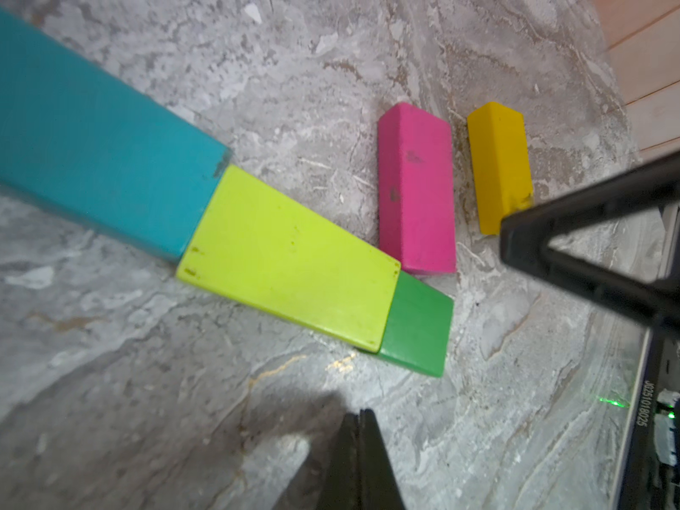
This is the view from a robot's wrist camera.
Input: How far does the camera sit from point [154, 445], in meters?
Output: 0.072 m.
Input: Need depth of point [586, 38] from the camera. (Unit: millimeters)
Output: 251 mm.
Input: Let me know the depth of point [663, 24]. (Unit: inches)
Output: 11.8 in.
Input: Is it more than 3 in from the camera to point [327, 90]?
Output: Yes.
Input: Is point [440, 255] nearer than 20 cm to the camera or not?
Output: Yes.
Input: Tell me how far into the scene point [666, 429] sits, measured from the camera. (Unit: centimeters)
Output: 20.7 cm.
